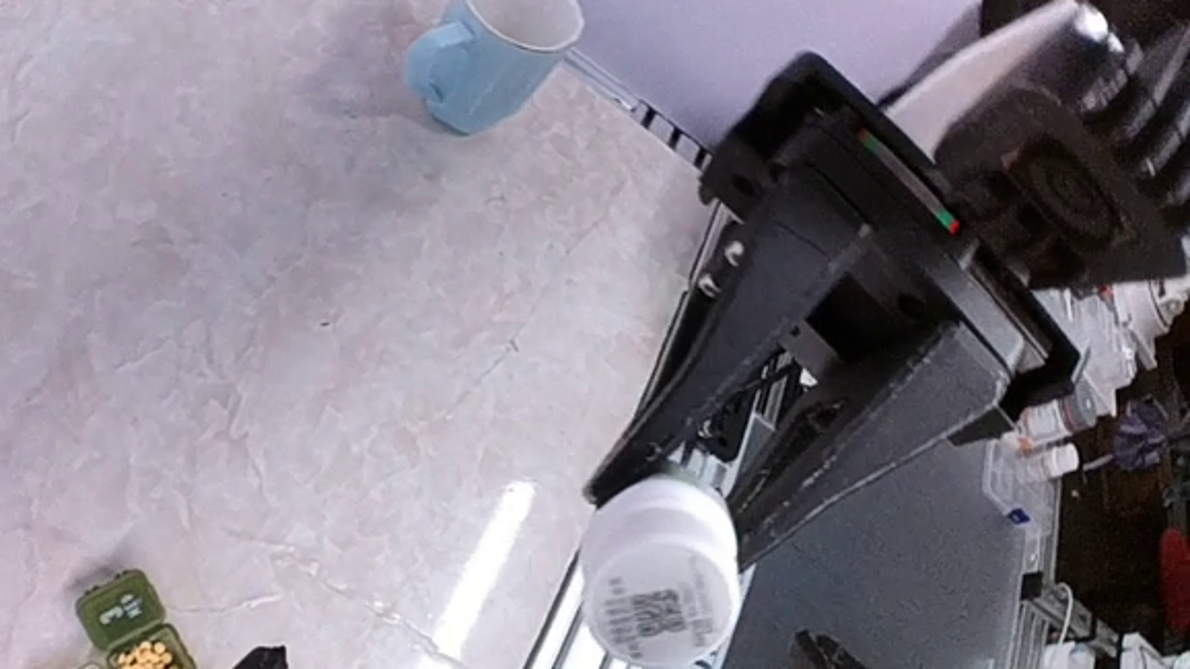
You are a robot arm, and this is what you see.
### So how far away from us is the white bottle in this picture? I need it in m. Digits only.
0.106

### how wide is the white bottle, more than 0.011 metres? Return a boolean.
true

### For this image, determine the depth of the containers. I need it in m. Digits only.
0.295

